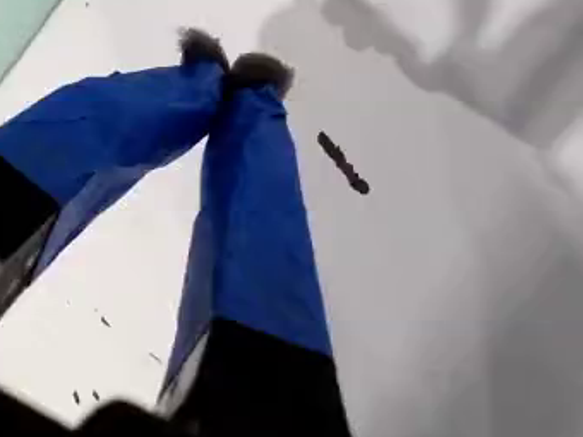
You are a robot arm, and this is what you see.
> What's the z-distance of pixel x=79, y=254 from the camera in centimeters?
23.8 centimetres
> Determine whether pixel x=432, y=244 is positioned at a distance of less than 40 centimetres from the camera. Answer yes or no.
Yes
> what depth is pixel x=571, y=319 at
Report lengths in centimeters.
15.6 centimetres
